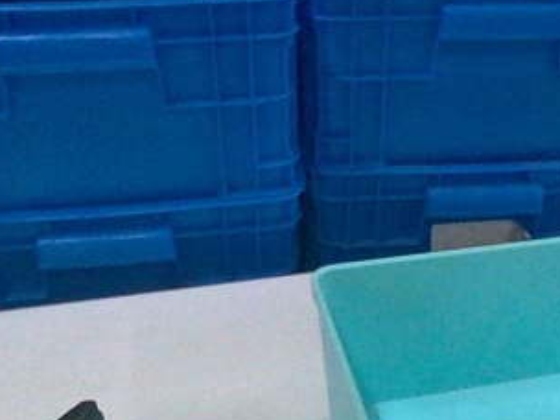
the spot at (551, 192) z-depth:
0.647 meters
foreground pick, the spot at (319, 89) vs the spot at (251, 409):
The spot at (251, 409)
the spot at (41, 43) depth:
0.509 meters
